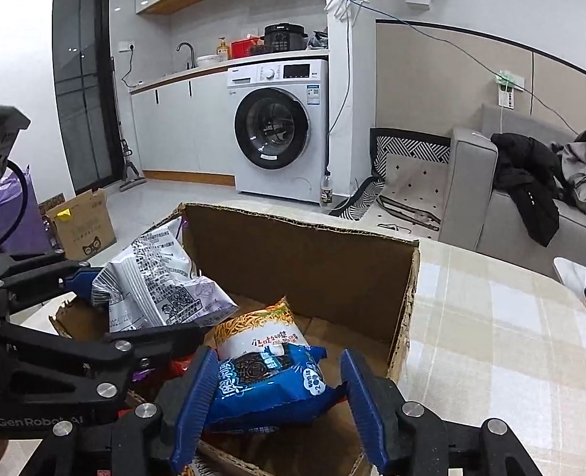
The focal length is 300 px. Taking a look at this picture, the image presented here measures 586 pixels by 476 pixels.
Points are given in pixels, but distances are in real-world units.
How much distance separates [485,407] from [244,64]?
213.5cm

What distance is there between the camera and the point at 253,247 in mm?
255

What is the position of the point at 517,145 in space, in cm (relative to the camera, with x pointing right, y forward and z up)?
(104.2, 104.7, 47.5)

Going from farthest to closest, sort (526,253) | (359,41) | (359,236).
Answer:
(359,41)
(526,253)
(359,236)

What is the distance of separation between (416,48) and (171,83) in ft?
6.41

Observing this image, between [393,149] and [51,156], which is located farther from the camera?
[393,149]

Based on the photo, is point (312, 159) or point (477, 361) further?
point (312, 159)

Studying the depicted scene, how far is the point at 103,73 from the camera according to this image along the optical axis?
2.04 m

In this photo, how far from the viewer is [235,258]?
26.7 centimetres

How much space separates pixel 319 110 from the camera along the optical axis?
1661 millimetres

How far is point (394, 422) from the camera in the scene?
67 millimetres

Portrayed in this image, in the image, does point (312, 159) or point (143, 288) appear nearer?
point (143, 288)

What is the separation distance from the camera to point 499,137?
112.3 centimetres

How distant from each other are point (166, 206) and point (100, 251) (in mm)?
724

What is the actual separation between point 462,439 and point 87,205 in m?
1.75

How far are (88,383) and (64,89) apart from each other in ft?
9.32

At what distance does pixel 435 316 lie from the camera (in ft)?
0.90

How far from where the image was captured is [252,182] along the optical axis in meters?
2.16

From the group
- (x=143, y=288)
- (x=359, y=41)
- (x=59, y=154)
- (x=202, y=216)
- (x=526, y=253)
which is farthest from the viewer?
(x=359, y=41)

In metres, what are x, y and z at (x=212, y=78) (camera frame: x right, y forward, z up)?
(-0.583, 1.955, 1.223)

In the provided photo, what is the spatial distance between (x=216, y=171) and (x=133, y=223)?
0.82 metres

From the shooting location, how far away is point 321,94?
1.60 metres

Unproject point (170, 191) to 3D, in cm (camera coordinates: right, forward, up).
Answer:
(-104.4, 239.3, 42.1)
